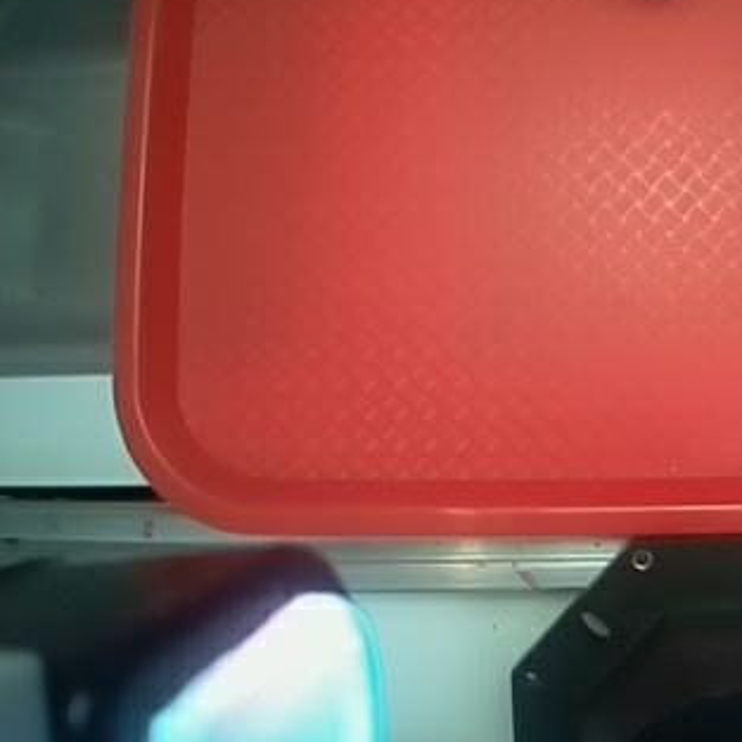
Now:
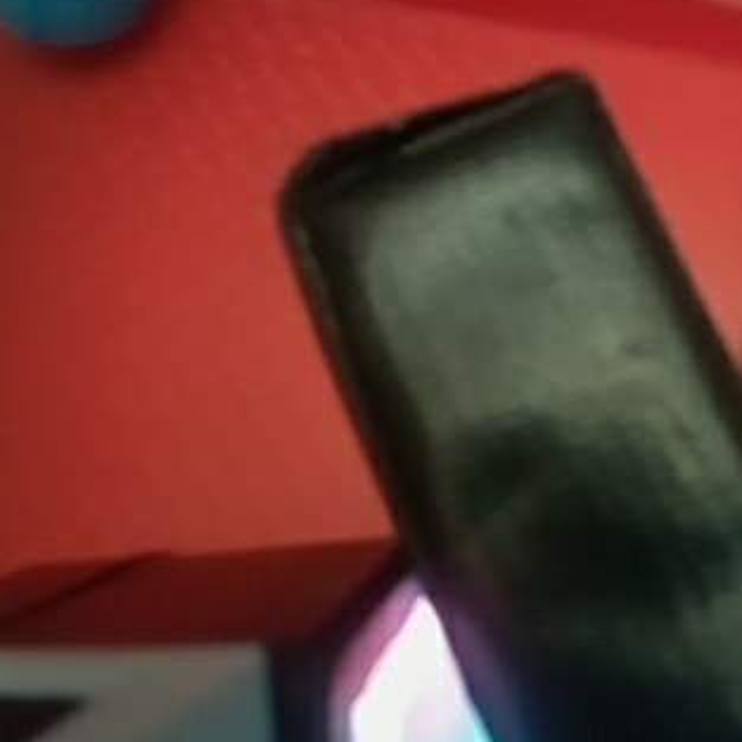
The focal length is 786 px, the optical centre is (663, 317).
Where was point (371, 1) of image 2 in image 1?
out of view
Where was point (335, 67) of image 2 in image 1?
out of view
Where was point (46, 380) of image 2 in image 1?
[387, 55]
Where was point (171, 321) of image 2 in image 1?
[447, 10]
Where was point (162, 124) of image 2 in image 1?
out of view
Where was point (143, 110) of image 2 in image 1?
out of view
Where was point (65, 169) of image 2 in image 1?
out of view
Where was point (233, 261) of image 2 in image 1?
out of view
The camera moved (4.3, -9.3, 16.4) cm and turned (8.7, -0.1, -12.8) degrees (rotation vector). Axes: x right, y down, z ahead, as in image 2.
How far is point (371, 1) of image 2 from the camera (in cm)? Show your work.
Match in image 1: out of view, so can't triangulate
Estimated depth ≈ 18.1 cm
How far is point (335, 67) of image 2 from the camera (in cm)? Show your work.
Match in image 1: out of view, so can't triangulate
Estimated depth ≈ 17.8 cm
